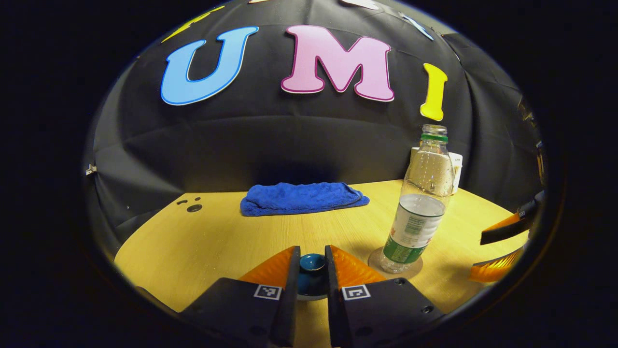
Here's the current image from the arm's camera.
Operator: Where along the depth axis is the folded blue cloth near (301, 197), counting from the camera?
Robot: 42.7 centimetres
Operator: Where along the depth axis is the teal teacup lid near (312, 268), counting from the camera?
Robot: 10.7 centimetres
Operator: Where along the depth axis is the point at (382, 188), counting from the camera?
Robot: 49.2 centimetres
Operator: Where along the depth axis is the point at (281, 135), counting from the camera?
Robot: 40.3 centimetres
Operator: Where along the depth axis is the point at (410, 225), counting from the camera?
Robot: 13.1 centimetres
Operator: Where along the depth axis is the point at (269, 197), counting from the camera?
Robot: 41.1 centimetres
